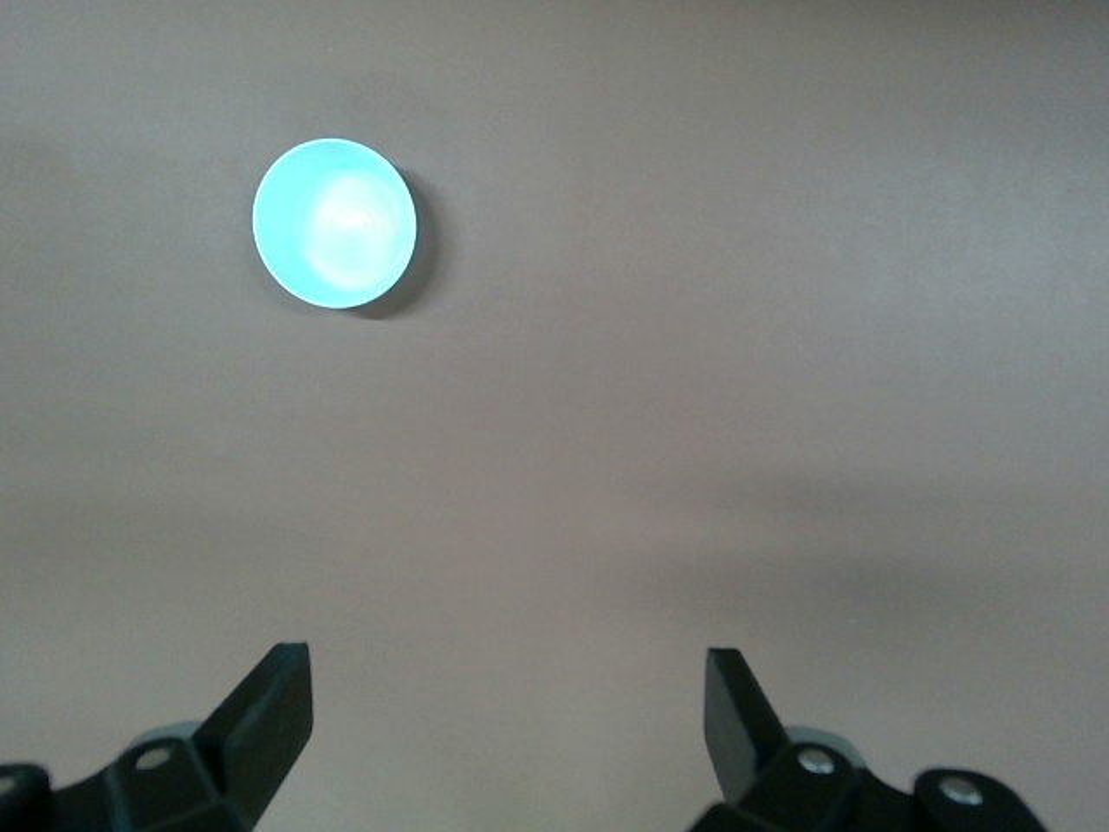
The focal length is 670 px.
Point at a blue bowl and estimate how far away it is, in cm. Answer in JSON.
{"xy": [333, 203], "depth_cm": 52.1}
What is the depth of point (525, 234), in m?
0.528
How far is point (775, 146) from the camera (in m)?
0.514
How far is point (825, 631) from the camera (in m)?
0.577
